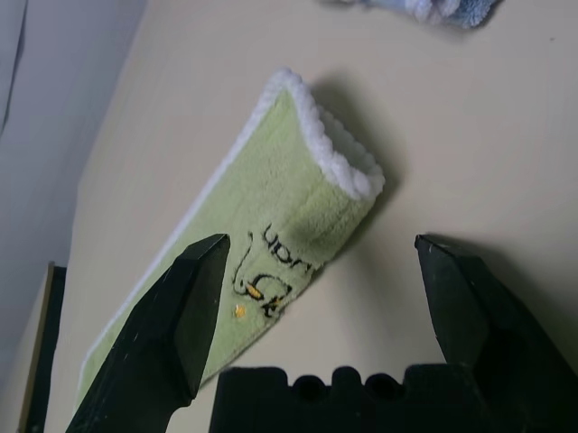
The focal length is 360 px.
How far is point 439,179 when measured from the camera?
0.13 m

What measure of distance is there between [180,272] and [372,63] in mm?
137

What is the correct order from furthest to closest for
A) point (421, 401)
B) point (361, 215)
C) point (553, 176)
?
point (361, 215), point (553, 176), point (421, 401)

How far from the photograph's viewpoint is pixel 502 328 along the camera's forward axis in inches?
2.99

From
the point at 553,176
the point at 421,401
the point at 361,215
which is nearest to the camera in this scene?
the point at 421,401

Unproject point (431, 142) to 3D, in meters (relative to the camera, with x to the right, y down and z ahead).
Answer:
(0.057, -0.029, 0.136)

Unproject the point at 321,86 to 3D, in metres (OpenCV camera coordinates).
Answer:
(0.021, -0.074, 0.200)

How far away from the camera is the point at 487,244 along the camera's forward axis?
113 millimetres

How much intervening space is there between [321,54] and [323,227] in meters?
0.12

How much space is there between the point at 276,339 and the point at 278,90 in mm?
129

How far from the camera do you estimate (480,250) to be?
0.376ft

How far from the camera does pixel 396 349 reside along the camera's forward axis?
132 mm

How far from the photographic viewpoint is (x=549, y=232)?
0.330 ft

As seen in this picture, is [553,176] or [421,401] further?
[553,176]

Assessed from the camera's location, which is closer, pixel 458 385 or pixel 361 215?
pixel 458 385

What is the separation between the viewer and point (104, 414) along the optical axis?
63mm

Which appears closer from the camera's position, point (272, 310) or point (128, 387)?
point (128, 387)

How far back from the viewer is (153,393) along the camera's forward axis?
76mm

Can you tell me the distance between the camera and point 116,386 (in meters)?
0.07

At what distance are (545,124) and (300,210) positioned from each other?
85 mm

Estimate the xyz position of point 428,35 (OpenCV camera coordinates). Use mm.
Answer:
(60, -76, 147)

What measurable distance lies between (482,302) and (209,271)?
7.1 cm

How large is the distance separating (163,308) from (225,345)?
5.04 inches
